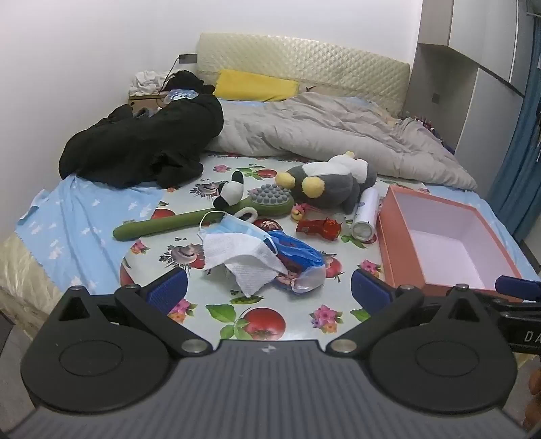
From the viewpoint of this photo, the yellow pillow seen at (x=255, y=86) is 176.8cm away.
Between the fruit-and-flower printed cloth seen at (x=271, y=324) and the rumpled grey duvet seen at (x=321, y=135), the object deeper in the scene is the rumpled grey duvet.
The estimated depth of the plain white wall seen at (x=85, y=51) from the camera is 96.3cm.
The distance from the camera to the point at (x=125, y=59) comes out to 139.9cm.
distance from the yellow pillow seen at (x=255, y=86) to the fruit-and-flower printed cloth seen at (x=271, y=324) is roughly 179.5cm
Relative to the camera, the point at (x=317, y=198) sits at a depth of 62.1cm.
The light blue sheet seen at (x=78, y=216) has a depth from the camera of 53.3cm.
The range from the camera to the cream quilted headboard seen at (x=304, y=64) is 182.7cm.
